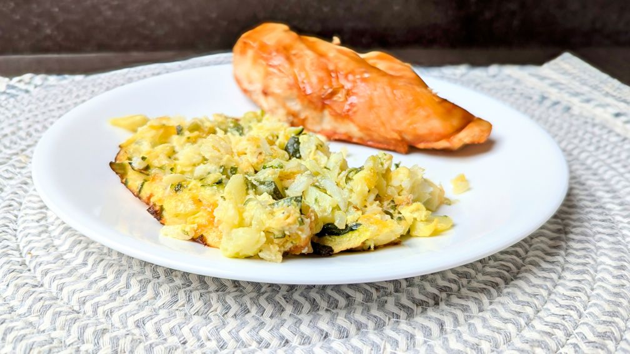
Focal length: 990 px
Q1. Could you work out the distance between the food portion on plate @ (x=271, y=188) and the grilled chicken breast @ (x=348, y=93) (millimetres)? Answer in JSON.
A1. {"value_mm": 122}

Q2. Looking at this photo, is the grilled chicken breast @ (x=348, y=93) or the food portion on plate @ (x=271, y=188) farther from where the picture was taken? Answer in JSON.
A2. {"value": "grilled chicken breast"}

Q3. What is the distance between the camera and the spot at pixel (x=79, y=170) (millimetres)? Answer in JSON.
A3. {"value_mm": 458}

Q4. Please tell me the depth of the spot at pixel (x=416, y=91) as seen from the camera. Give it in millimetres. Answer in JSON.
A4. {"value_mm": 513}

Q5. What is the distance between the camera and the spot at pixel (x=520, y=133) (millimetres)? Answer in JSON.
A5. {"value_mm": 509}

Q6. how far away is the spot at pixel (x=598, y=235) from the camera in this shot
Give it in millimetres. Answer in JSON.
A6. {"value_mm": 463}

